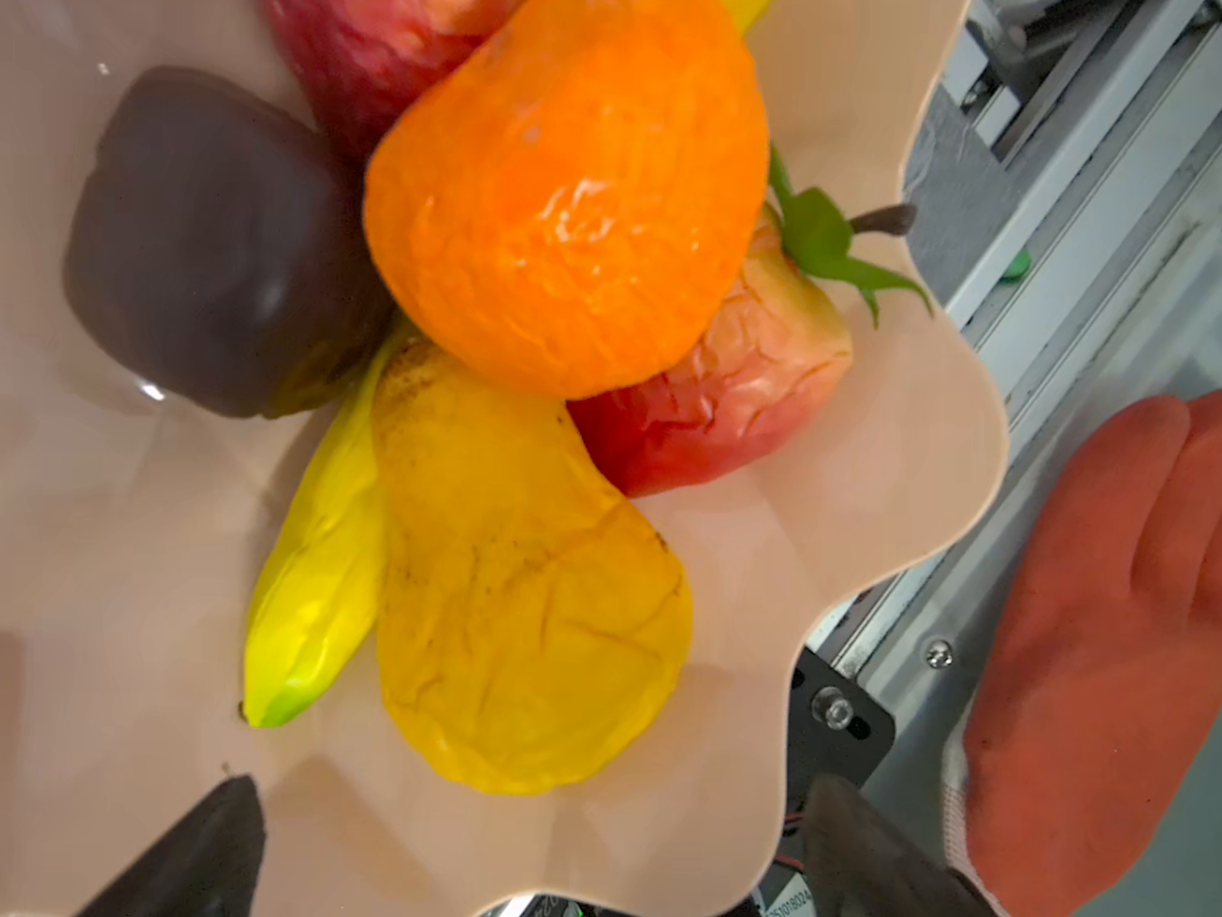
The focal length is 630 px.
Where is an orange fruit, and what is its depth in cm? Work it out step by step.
Location: (566, 179)
Edges: (470, 55), (714, 316)
Size in the image = sqrt((714 - 470)^2 + (316 - 55)^2) = 357 px
Physical size ≈ 4.7 cm
Distance from the camera = focal length * physical size / size in the image = 630 * 4.7 / 357 = 8.3 cm
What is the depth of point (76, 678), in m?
0.14
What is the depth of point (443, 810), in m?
0.15
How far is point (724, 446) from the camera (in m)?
0.12
